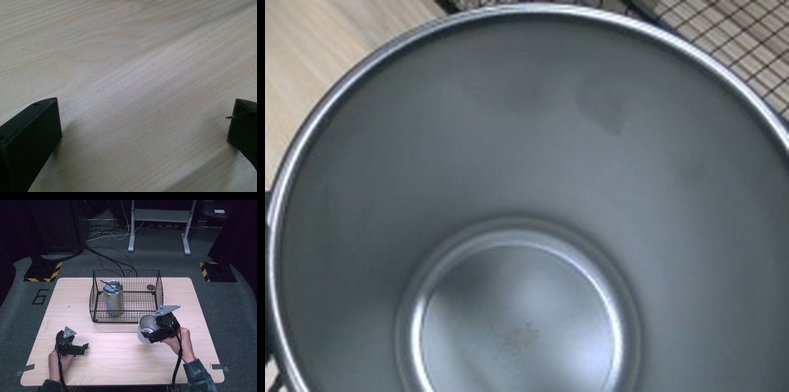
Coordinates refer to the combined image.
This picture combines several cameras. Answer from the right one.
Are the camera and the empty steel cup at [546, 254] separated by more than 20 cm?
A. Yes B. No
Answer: B
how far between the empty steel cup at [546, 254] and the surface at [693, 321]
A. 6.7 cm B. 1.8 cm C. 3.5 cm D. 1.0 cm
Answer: C
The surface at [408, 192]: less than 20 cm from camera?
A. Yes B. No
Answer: A
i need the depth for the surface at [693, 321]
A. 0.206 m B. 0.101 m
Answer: B
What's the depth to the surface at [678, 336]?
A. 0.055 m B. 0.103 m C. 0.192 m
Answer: B
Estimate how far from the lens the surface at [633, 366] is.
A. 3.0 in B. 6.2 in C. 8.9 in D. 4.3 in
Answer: D
